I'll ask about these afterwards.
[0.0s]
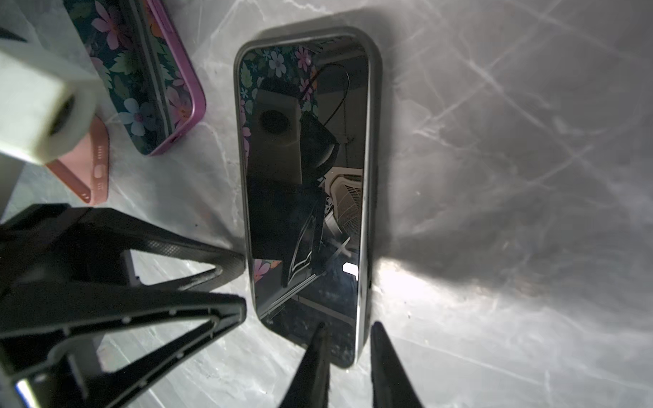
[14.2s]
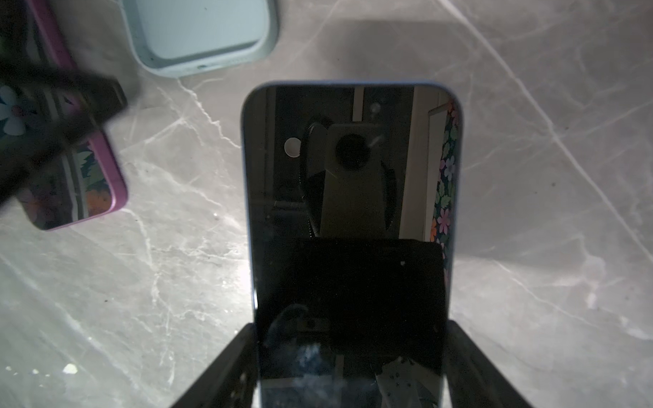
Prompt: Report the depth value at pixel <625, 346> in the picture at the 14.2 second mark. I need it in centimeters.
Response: 11.1

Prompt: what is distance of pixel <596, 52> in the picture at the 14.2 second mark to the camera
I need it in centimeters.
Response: 9.0

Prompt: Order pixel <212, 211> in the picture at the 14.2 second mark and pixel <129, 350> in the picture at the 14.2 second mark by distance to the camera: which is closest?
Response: pixel <212, 211> in the picture at the 14.2 second mark

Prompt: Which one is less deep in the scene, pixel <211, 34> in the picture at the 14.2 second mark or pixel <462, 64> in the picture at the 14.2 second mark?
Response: pixel <462, 64> in the picture at the 14.2 second mark

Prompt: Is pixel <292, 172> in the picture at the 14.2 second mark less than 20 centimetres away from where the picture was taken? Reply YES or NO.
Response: YES.

